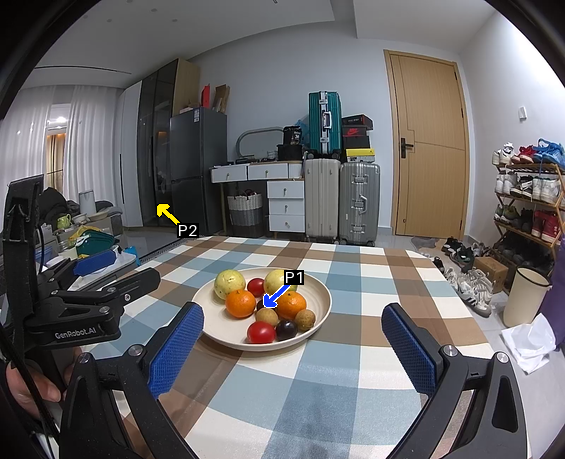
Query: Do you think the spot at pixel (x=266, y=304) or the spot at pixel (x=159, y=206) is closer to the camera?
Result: the spot at pixel (x=266, y=304)
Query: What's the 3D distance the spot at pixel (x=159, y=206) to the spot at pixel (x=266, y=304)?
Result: 2.93m
